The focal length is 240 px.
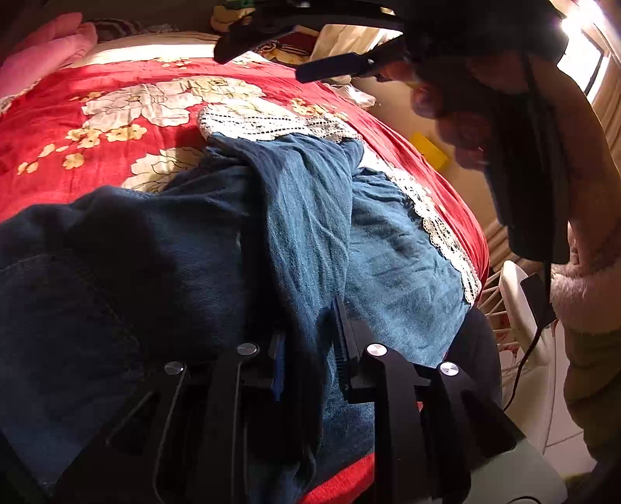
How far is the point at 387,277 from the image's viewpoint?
174 mm

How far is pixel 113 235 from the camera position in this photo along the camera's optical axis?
67mm

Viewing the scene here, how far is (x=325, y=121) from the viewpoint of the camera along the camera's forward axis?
0.280 m

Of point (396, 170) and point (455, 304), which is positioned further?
point (396, 170)

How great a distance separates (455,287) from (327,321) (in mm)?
172

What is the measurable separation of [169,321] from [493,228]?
1.529 metres

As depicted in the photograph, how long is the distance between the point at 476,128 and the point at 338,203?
100 mm

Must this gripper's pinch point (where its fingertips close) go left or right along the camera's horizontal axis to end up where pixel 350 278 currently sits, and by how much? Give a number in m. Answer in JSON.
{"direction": "right", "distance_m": 0.027}

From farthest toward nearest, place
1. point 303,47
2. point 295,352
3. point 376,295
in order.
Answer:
point 303,47 > point 376,295 > point 295,352

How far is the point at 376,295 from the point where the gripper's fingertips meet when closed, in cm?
5.4

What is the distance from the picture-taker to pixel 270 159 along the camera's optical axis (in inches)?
4.99

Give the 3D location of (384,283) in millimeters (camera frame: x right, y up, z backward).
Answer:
(55, -26, -169)

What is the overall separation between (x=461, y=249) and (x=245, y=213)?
277 millimetres

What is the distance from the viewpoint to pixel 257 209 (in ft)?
0.348

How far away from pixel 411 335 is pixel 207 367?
0.459 feet

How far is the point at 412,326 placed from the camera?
0.160m

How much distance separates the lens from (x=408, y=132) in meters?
1.464

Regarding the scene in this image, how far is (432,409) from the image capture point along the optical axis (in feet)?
0.181

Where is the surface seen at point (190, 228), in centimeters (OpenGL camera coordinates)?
(-4.7, 0.7, -8.6)

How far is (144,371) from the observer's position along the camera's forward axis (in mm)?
68

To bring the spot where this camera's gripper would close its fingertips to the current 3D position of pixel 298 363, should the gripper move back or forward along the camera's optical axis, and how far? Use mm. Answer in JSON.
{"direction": "back", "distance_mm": 39}

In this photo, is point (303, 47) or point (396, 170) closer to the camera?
point (396, 170)

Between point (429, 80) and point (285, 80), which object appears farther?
point (285, 80)

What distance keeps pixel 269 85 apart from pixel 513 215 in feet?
1.508

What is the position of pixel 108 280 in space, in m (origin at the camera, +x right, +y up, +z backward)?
(-0.076, -0.012, -0.066)

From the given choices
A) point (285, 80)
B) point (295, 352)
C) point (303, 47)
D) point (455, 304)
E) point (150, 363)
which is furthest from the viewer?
point (303, 47)

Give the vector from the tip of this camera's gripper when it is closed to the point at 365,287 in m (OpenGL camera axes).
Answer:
(0.037, 0.008, -0.025)
